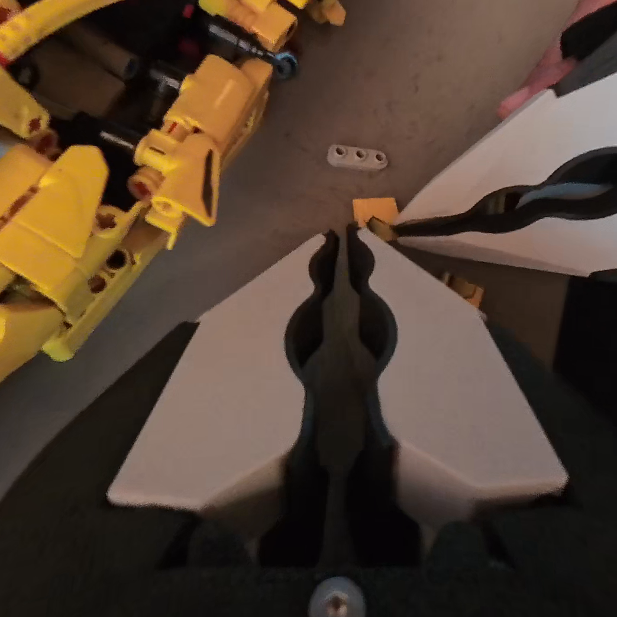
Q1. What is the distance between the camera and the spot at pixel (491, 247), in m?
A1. Estimated at 0.150 m.

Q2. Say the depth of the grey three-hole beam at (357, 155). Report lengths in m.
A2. Estimated at 0.179 m.

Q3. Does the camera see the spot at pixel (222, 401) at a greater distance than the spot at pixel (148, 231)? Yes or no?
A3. no

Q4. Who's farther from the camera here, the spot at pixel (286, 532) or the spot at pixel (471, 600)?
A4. The spot at pixel (286, 532), by depth.

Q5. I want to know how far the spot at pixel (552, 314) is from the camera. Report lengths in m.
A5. I'd estimate 0.184 m.

